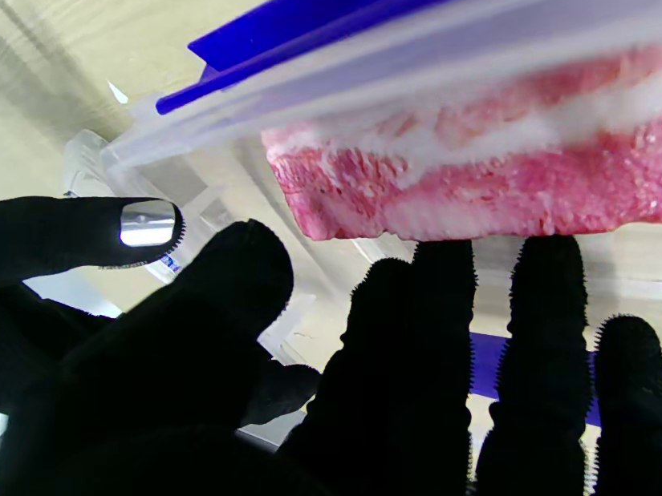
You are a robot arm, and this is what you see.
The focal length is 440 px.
Measured in 3D, the distance from the surface at column 91, row 56 to the surface at column 567, row 227 is 22.6 centimeters.
Seen from the camera, the surface at column 75, row 170 lies at a depth of 33.4 centimeters.
The range from the camera to the surface at column 553, row 195 is 9.0 centimeters.
Seen from the camera, the surface at column 631, row 289 lies at a depth of 14.1 centimeters.
The camera depth at the surface at column 346, row 148 is 11.0 centimeters.
Measured from the camera, the surface at column 109, row 124 is 25.7 centimeters away.
The surface at column 567, row 227 appears at a camera distance of 9.1 centimeters.
